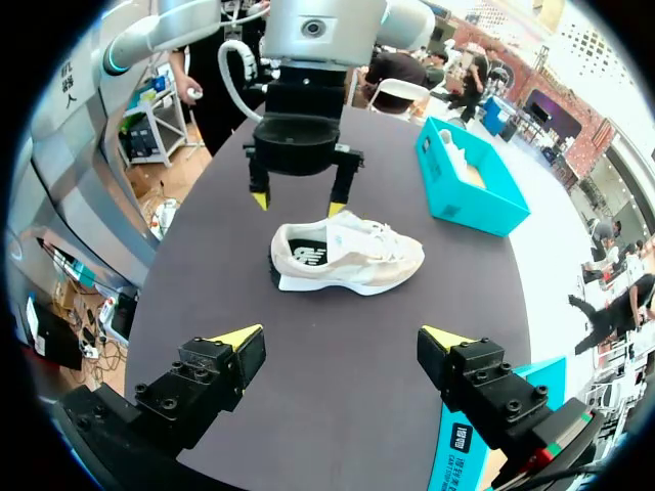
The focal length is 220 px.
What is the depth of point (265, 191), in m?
0.26
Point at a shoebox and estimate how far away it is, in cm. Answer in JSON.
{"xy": [492, 207], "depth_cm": 46.1}
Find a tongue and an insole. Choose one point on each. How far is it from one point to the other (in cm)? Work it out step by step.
Tongue: pixel (344, 240), depth ≈ 34.5 cm
Insole: pixel (310, 253), depth ≈ 37.4 cm
Offset in the image plane ≈ 6.2 cm
Depth offset = 37.4 - 34.5 = 2.9 cm
Distance = √(offset in the image plane² + depth offset²) = √(6.2² + 2.9²) = 6.8 cm
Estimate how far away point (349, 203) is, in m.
0.50
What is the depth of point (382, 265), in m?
0.36
